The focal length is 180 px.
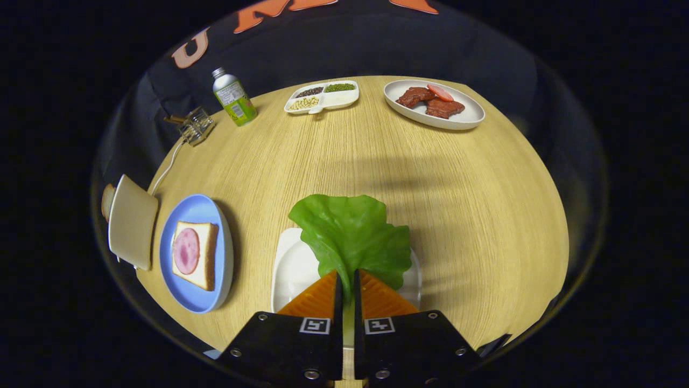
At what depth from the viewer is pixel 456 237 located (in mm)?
160

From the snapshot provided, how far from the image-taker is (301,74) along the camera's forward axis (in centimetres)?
44.9

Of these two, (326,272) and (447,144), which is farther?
(447,144)

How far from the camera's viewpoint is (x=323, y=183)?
0.220 metres

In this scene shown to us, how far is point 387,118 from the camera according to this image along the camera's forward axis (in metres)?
0.272

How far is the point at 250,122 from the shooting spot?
345 mm

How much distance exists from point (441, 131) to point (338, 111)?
19.4cm

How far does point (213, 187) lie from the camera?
0.829 ft

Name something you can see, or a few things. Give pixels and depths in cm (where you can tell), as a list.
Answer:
- slice [107,200]
- white tray [288,269]: 16.1 cm
- leafy greens [352,237]: 14.9 cm
- blue plate [185,291]

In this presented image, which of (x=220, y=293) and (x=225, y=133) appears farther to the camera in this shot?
(x=225, y=133)

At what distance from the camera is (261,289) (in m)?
0.158

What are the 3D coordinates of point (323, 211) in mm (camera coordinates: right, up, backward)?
(-23, -11, -157)

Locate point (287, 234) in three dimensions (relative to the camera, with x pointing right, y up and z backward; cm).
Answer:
(-6.7, -4.1, -17.9)

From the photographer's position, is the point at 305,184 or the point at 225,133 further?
the point at 225,133

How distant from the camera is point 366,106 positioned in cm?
29.8

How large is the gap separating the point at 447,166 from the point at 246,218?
283 millimetres

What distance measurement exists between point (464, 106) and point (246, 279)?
501mm

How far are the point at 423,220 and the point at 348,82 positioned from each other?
41.8 centimetres
